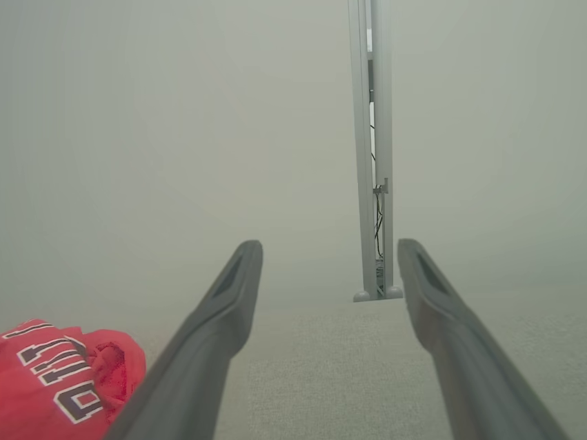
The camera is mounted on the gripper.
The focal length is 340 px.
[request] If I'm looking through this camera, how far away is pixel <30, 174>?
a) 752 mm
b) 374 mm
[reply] a) 752 mm
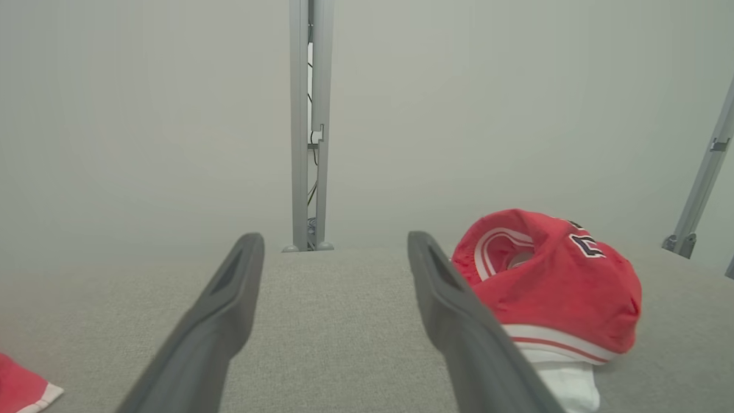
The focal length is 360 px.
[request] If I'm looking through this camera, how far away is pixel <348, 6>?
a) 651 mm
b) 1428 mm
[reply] a) 651 mm
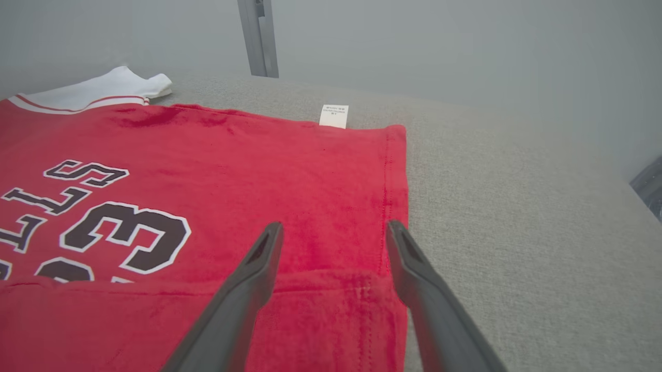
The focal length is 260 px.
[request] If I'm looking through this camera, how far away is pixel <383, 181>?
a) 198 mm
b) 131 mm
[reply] a) 198 mm
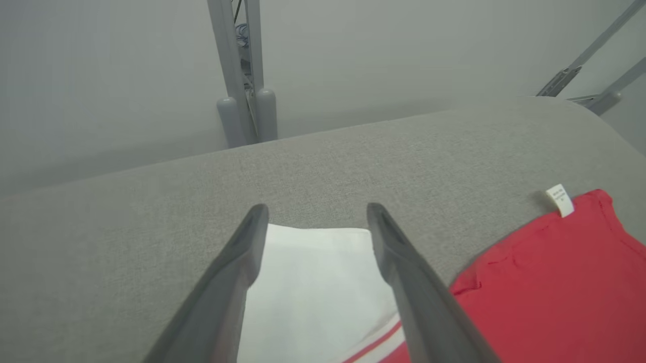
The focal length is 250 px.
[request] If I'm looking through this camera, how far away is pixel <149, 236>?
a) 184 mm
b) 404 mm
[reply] a) 184 mm
